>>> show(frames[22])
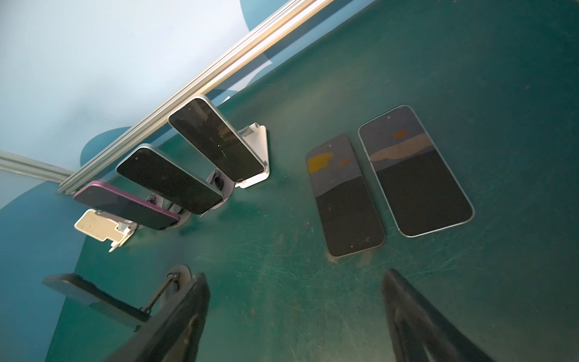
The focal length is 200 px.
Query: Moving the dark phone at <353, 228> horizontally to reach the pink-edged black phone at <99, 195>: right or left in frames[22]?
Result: Left.
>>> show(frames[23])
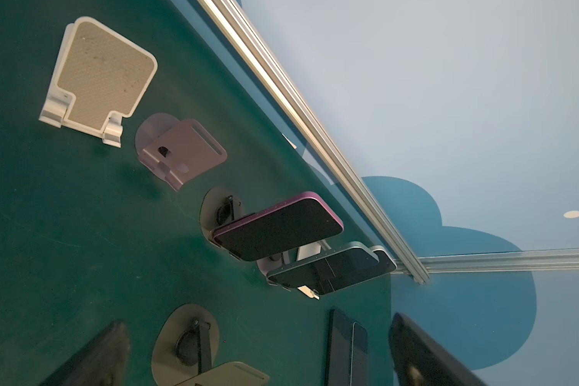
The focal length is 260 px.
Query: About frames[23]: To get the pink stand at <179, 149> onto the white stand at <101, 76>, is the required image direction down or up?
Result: Up.
